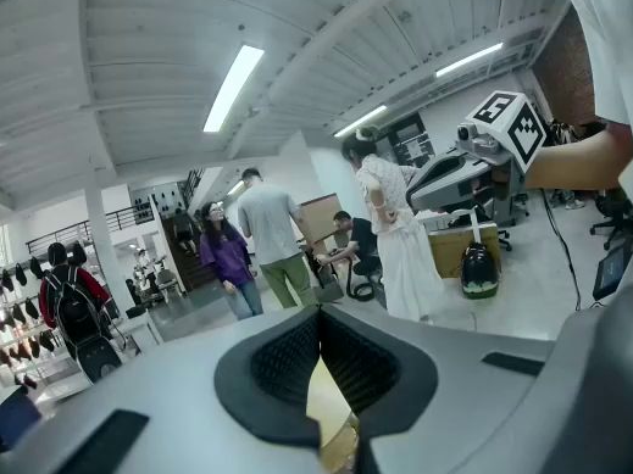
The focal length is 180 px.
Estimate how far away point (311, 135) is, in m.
3.728
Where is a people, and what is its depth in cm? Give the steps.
Location: (222, 247)
Opposite edges: (215, 270), (247, 250)
Size in pixels = √((247 - 215)² + (270 - 250)²) = 38 px
Actual size ≈ 37.5 cm
Distance = focal length · actual size / size in pixels = 180 · 37.5 / 38 = 177.6 cm
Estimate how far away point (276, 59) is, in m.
1.604
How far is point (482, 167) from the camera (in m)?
0.170
